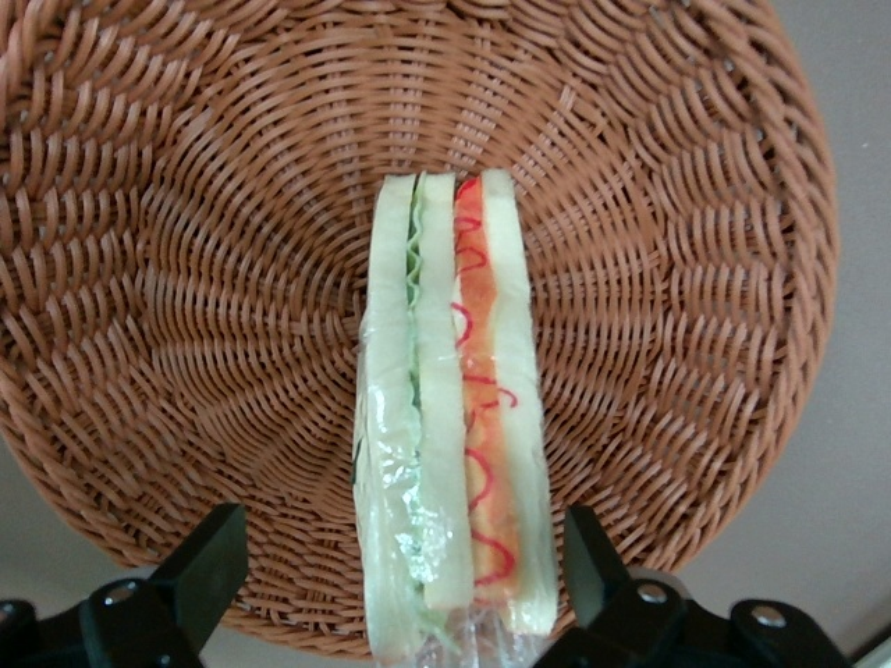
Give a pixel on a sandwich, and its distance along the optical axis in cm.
column 453, row 419, 14 centimeters
